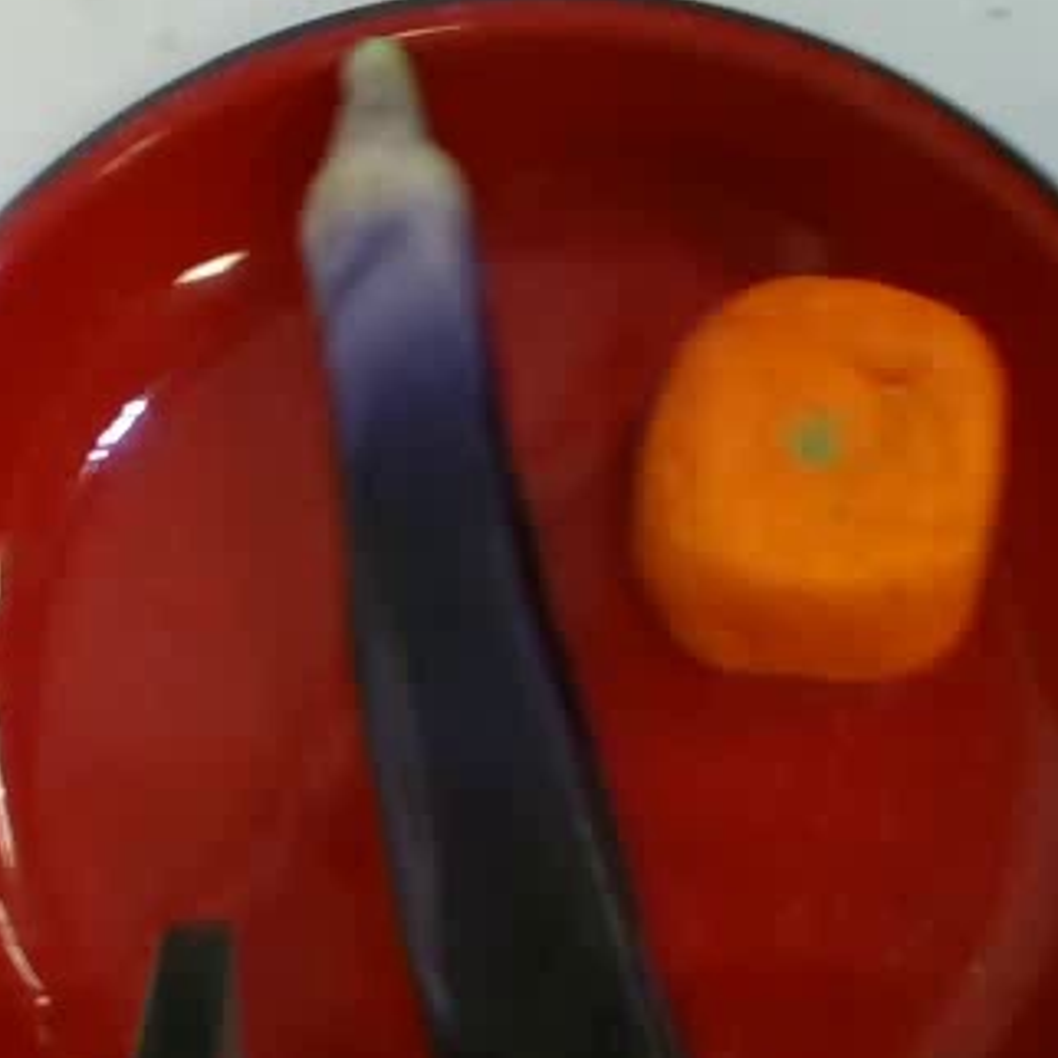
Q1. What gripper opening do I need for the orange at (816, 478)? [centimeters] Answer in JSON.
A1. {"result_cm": 5.6}

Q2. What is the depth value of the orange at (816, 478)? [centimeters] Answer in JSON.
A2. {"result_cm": 30.9}

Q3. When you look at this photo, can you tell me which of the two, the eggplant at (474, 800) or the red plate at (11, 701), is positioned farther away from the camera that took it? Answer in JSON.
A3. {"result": "red plate"}

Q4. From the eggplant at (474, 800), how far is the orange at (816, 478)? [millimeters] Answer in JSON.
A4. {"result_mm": 73}

